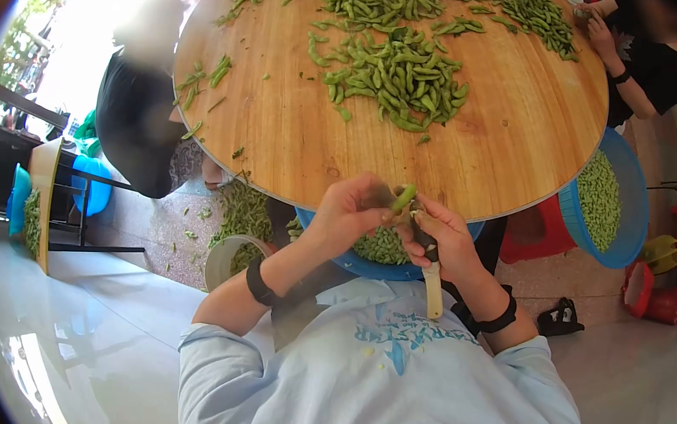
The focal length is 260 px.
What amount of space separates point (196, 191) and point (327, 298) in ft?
3.617

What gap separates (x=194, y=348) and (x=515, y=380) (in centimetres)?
36.9

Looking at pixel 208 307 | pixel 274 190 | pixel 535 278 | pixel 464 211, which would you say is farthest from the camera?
pixel 535 278

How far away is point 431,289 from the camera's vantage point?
325 millimetres

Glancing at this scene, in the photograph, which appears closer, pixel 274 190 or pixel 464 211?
pixel 464 211

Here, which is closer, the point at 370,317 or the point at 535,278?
the point at 370,317

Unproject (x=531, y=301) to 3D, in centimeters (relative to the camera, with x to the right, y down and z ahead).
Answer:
(90.8, 42.8, 94.1)

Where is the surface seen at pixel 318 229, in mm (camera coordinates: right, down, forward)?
(-23, 20, 291)

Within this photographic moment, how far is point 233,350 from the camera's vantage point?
251mm

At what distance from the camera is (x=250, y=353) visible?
0.859 feet

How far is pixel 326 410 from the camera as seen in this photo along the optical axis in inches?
6.72

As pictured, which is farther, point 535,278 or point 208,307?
point 535,278

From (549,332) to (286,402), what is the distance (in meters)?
1.293

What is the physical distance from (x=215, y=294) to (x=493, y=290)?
1.220 feet

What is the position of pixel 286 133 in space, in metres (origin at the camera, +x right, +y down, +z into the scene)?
(-0.085, -0.126, 0.403)

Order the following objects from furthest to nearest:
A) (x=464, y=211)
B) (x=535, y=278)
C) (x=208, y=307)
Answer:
(x=535, y=278), (x=464, y=211), (x=208, y=307)

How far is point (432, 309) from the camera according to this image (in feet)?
1.075

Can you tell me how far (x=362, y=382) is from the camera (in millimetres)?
201

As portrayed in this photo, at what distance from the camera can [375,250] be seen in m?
0.566

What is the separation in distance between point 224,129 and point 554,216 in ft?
2.875

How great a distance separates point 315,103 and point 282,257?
251 mm

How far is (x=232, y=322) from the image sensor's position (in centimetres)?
31.8

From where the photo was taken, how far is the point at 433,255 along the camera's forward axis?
12.24 inches
